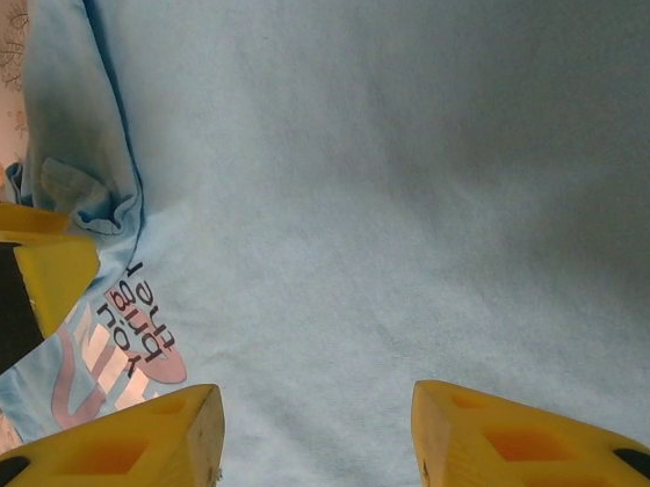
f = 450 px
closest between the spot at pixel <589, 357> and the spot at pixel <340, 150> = spot at pixel <589, 357>
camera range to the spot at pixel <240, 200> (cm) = 17
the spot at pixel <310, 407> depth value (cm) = 17
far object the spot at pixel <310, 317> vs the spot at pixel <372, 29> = spot at pixel <310, 317>
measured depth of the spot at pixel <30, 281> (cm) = 15
